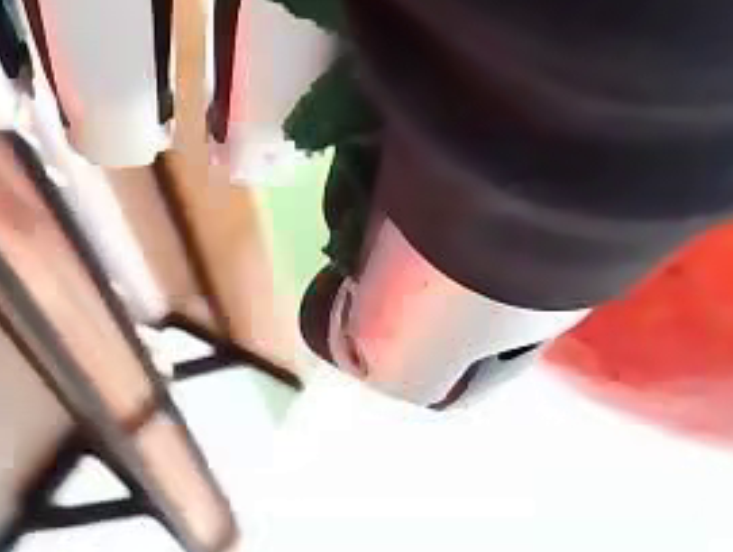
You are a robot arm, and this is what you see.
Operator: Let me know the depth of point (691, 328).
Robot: 202 mm.
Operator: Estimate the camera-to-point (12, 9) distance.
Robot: 109 mm.
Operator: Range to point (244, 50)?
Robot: 104 mm.
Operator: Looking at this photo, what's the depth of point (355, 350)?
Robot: 121 mm.
